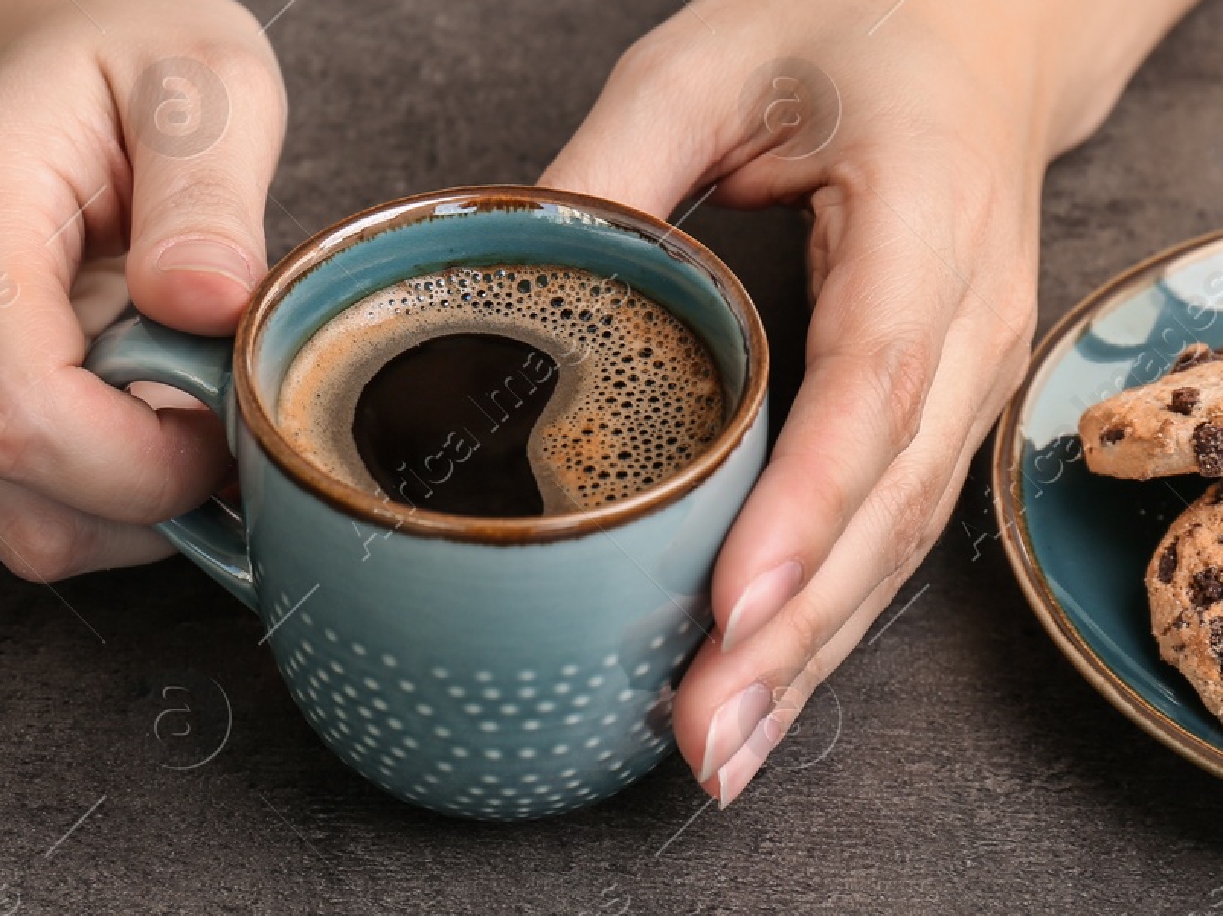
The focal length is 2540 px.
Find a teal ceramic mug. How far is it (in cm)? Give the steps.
Location: (444, 589)
Edge pixels: (362, 214), (561, 808)
Apparent span = √((561 - 362)² + (808 - 214)²) = 626 px
Actual span ≈ 9.2 cm
Depth = focal length × actual span / apparent span = 2540 × 9.2 / 626 = 37.3 cm
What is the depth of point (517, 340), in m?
0.40
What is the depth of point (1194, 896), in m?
0.40
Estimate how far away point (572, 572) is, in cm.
35.1
